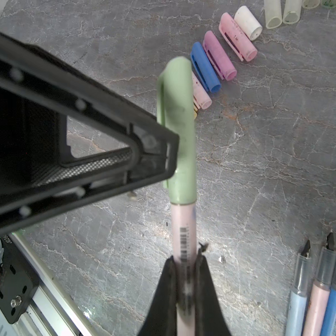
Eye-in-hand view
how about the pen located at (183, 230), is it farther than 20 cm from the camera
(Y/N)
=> N
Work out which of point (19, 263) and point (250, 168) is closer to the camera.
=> Point (250, 168)
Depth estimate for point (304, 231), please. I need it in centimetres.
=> 16.6 cm
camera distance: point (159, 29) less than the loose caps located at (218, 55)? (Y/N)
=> N
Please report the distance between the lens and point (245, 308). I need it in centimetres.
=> 18.2 cm
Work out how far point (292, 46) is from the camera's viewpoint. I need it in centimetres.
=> 17.9 cm
